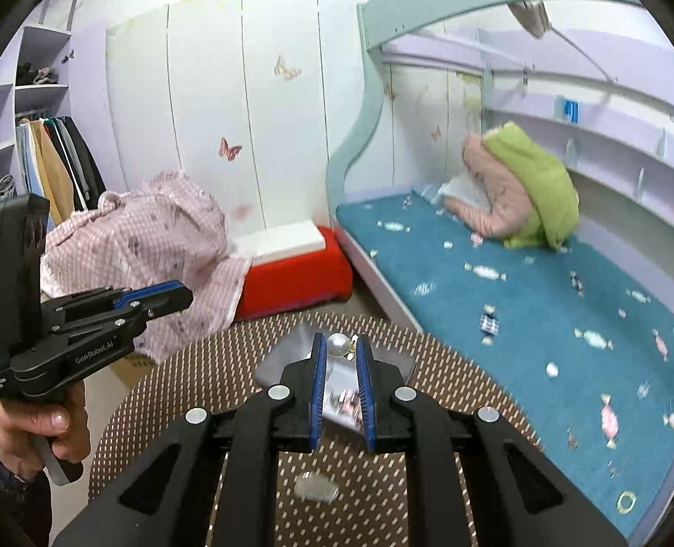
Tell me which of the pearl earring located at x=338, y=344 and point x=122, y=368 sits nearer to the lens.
pearl earring located at x=338, y=344

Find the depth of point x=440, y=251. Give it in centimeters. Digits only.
106.3

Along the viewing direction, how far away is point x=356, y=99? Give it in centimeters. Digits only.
123.7

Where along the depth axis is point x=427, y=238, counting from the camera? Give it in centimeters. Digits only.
115.4

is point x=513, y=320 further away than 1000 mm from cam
No.

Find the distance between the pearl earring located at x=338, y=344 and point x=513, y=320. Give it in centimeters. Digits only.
79.4

